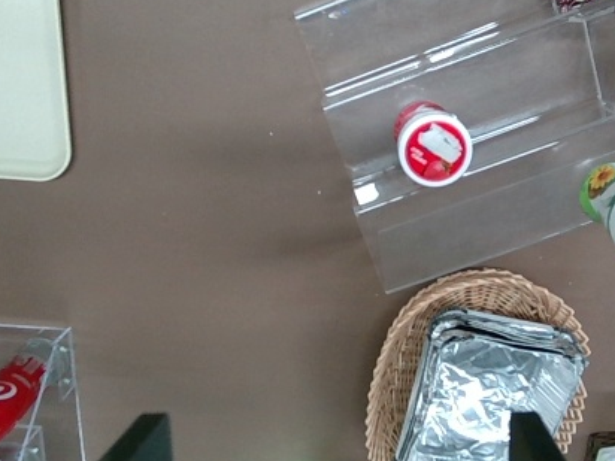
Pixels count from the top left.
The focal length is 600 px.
> what is distance of pixel column 230, row 21 to the camera
A rough figure will do. Write numbers in words.
Twenty-one inches
> What depth would a depth sensor at the camera report for pixel column 251, row 106? A rough figure will do. Write numbers in words.
Twenty-two inches
> Does pixel column 564, row 422 lie beyond 60 inches of the camera?
No
